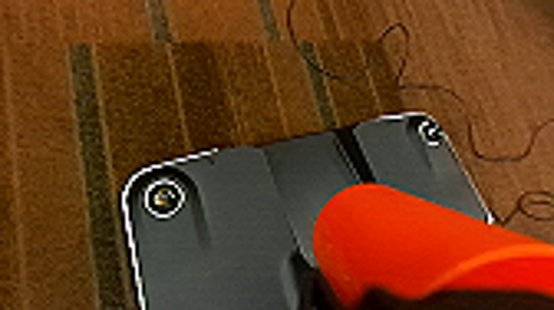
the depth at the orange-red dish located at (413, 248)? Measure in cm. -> ~10.4cm
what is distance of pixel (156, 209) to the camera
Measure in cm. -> ~44.3cm
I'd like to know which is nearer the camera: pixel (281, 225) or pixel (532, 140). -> Pixel (281, 225)
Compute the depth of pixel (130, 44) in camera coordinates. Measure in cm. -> ~76.1cm
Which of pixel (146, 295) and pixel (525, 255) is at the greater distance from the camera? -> Pixel (146, 295)
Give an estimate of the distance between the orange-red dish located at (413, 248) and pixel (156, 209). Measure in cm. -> ~41.0cm
